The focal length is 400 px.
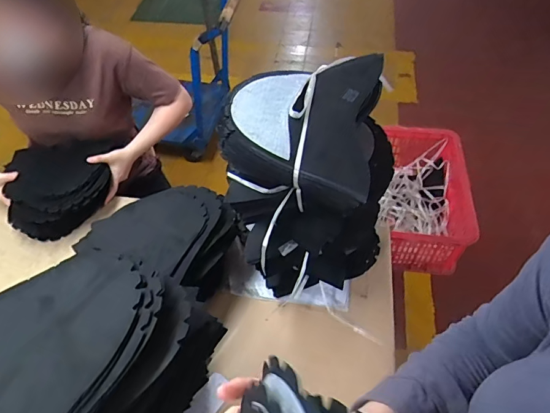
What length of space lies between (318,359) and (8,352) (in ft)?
1.852

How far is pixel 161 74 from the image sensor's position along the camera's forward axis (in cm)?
101.6

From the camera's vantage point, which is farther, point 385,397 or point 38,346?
point 38,346

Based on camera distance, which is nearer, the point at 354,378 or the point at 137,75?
the point at 354,378

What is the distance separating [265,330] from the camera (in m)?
0.826

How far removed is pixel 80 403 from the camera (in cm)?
40.4

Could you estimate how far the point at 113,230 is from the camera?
0.795 meters

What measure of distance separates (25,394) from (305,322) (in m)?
0.524

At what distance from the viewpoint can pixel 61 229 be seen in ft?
3.050

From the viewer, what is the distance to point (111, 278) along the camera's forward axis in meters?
0.493

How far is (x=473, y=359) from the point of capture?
411mm

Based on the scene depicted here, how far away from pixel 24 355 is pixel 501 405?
1.531ft

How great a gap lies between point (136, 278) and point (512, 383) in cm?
40.2

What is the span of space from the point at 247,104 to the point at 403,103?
2089mm

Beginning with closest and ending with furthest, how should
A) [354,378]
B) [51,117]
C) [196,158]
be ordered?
[354,378]
[51,117]
[196,158]

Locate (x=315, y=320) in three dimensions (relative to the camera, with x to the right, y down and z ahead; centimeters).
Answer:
(8.3, 23.5, 82.0)

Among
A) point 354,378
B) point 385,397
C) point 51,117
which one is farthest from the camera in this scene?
point 51,117

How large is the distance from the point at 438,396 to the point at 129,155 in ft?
2.922

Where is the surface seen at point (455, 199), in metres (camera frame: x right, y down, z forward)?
(0.538, -0.021, 1.184)

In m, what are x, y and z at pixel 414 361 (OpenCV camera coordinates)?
(0.145, 0.161, 0.413)

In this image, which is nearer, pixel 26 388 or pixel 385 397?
pixel 385 397

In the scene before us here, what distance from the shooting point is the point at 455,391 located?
38.6cm

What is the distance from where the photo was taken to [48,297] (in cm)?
48.7
